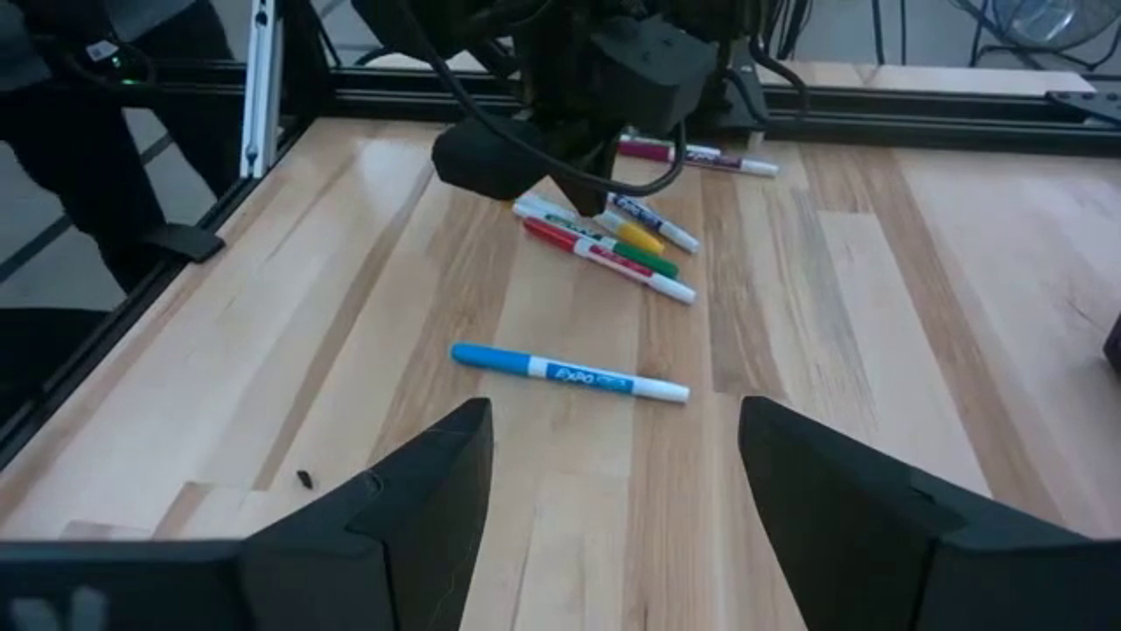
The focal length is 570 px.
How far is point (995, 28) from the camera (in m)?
2.571
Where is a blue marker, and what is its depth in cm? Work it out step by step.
Position in the image: (512, 361)
Edge pixels: (450, 350), (687, 397)
Apparent size = √((687 - 450)² + (397 - 350)²) = 242 px
Physical size ≈ 13.6 cm
Depth = focal length · physical size / apparent size = 570 · 13.6 / 242 = 32.0 cm
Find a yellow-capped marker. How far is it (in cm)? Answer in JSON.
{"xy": [624, 228], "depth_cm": 40.5}
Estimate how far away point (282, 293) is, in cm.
37.8
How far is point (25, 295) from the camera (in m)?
1.609
